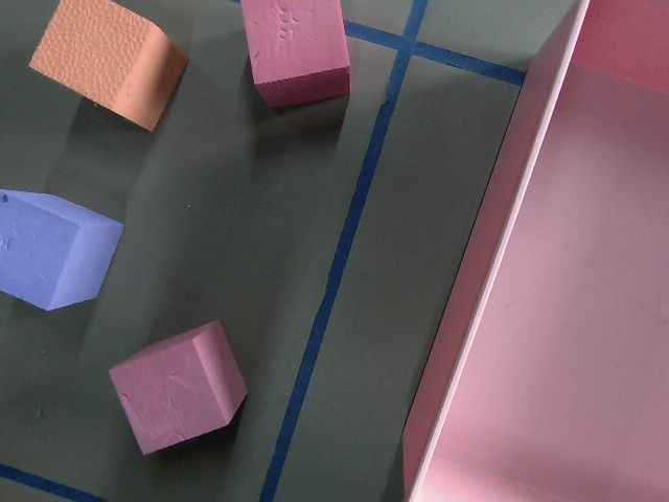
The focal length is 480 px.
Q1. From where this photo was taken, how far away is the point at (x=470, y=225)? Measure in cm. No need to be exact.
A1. Around 35 centimetres

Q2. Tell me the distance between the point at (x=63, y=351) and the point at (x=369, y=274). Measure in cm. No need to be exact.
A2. Around 24 centimetres

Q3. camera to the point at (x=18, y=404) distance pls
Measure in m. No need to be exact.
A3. Around 0.37 metres

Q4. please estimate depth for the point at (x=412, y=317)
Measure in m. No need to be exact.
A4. Around 0.35 metres

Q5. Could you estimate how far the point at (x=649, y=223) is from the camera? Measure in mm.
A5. Around 343 millimetres

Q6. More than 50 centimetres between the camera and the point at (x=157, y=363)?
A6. No

